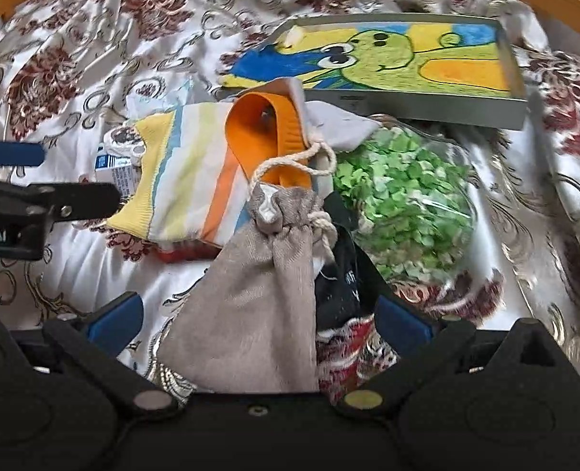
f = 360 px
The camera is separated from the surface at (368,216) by 23.9cm.
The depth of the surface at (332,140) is 25.2cm.
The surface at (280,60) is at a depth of 45.0cm.
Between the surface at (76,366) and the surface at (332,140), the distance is 22.5cm.
